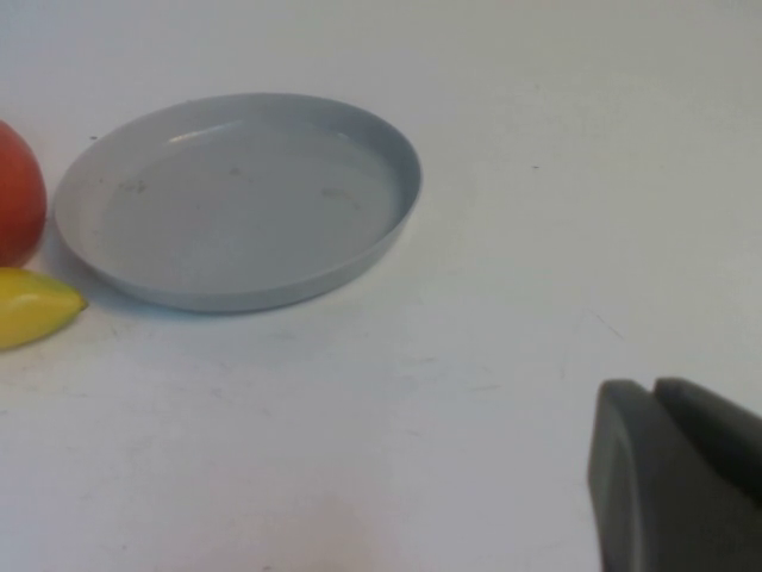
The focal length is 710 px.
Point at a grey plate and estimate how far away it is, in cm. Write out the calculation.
Pixel: (237, 201)
Edges: (56, 224), (421, 183)
Apparent size = √((421 - 56)² + (224 - 183)²) = 367 px
True size ≈ 18.1 cm
Depth = focal length × true size / apparent size = 710 × 18.1 / 367 = 35.0 cm
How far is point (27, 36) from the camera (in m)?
0.543
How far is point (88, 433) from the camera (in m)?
0.272
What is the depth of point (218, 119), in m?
0.429
